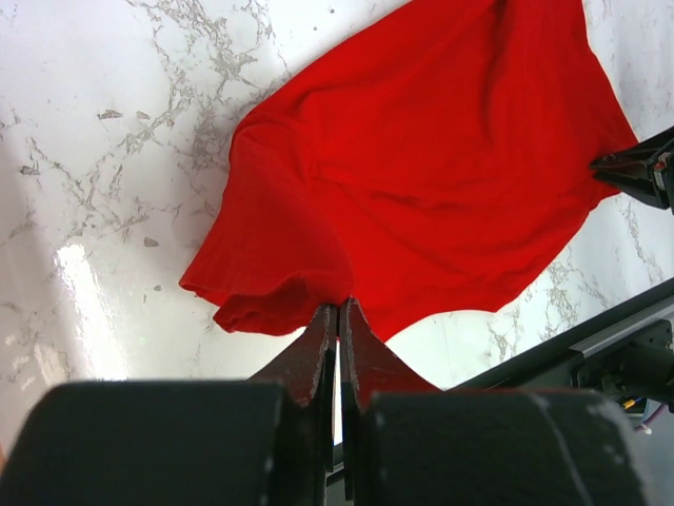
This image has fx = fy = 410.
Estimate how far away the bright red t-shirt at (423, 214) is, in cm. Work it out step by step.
Actual size ≈ 28.8 cm
Opposite edges: (326, 53), (481, 310)
Size in pixels = √((481 − 326)² + (310 − 53)²) = 300 px
Distance from the camera = focal length × actual size ÷ size in pixels = 410 × 28.8 ÷ 300 = 39.4 cm
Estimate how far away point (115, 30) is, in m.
0.280
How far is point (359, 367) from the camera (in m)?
0.085
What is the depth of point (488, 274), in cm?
43.2
